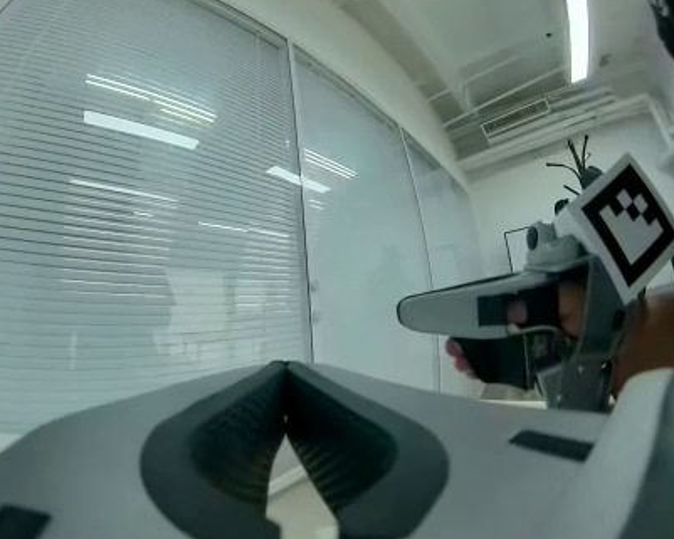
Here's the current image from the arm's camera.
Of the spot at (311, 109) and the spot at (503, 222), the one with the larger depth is the spot at (503, 222).
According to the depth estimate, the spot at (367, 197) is 117.5 cm from the camera.
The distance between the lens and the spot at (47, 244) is 29.2 cm.
